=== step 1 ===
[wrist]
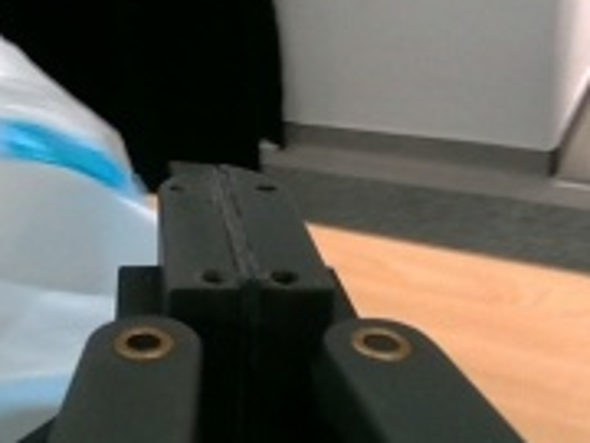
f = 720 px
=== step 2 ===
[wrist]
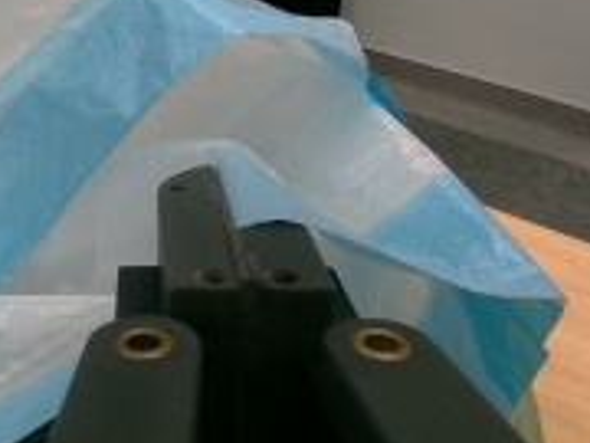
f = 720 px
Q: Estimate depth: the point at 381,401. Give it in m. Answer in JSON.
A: {"estimate_m": 0.07}
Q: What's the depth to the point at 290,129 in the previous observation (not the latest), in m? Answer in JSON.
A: {"estimate_m": 2.19}
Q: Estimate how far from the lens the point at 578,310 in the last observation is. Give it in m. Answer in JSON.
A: {"estimate_m": 0.51}
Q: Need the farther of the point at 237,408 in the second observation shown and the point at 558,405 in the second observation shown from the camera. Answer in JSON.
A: {"estimate": "point at 558,405 in the second observation shown"}
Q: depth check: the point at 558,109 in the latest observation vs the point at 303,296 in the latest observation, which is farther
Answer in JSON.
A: {"estimate": "point at 558,109 in the latest observation"}
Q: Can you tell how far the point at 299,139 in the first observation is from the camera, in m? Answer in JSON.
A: {"estimate_m": 2.19}
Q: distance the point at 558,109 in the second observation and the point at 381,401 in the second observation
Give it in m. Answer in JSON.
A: {"estimate_m": 1.94}
